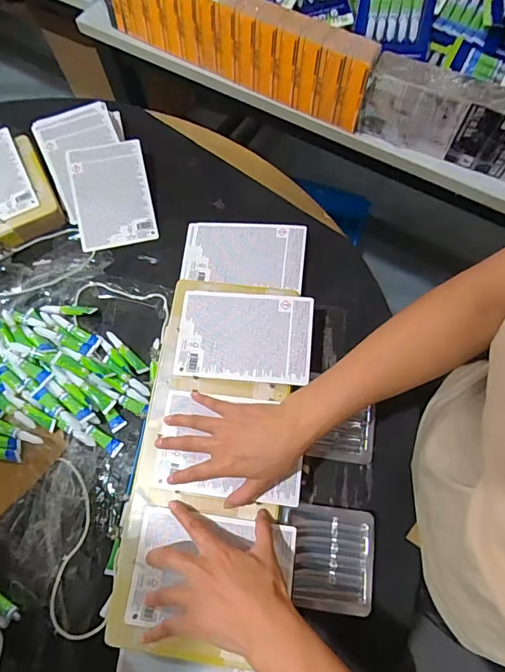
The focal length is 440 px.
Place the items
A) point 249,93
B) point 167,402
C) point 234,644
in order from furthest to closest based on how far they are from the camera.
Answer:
1. point 249,93
2. point 167,402
3. point 234,644

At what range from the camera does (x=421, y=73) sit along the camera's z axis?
606mm

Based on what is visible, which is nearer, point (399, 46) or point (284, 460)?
point (284, 460)

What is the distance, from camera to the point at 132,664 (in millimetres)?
469

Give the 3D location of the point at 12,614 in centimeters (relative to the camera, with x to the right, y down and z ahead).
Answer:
(-26.6, 31.0, 47.7)

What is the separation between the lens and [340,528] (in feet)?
1.63

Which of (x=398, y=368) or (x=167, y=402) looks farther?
(x=167, y=402)

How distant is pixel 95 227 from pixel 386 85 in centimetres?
46.8

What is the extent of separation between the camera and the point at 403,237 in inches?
57.20

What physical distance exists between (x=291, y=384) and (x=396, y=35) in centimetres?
58.2

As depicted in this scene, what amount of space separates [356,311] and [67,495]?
44.4cm

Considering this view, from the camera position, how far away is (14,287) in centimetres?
63.6

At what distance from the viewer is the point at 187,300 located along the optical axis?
1.885 ft

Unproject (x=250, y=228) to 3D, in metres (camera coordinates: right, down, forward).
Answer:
(-0.003, -0.160, 0.648)

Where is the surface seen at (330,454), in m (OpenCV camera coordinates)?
(0.095, 0.144, 0.528)

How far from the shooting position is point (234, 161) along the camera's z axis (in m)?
0.71

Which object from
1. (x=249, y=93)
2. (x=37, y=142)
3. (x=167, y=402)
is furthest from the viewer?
(x=249, y=93)

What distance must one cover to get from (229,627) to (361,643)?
17.4cm

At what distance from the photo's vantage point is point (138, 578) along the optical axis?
462 mm

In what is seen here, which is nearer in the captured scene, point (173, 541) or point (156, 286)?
point (173, 541)

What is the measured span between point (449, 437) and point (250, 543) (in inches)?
9.23

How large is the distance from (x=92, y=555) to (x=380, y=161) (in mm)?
710

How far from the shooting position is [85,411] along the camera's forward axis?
0.55 metres
